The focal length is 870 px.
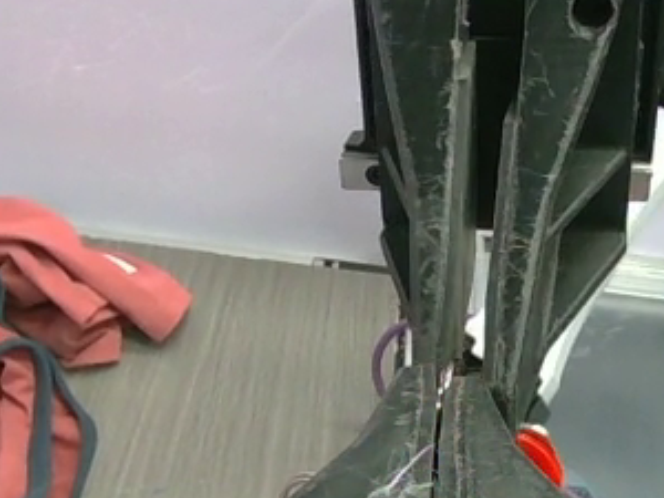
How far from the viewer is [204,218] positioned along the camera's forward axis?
0.85m

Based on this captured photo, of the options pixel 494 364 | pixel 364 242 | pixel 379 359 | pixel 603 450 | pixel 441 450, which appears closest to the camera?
pixel 441 450

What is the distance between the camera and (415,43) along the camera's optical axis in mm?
167

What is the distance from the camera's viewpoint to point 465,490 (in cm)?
9.1

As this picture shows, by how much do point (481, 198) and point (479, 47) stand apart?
1.42 inches

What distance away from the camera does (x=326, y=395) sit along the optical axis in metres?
0.68

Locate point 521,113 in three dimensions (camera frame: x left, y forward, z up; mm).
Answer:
(-35, 157, 25)

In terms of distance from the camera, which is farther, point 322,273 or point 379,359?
point 322,273

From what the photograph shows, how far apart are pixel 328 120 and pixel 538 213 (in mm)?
629

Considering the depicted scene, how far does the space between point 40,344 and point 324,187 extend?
0.928 feet

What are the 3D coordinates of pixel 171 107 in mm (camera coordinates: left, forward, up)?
(136, 781, 122)

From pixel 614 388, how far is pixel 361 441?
0.64 metres

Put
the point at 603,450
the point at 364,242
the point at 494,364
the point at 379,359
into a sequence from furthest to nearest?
the point at 364,242, the point at 379,359, the point at 603,450, the point at 494,364

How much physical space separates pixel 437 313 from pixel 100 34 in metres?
0.66

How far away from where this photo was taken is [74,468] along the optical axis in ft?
1.99

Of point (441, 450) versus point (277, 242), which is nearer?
point (441, 450)

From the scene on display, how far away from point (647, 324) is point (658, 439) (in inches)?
5.31

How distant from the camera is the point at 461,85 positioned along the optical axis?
163mm

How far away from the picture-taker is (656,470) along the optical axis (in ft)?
2.09

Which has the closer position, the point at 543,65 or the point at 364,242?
the point at 543,65

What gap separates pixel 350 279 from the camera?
78.2cm

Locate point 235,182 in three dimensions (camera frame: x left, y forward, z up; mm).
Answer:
(86, 822, 60)

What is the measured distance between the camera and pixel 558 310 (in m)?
0.18
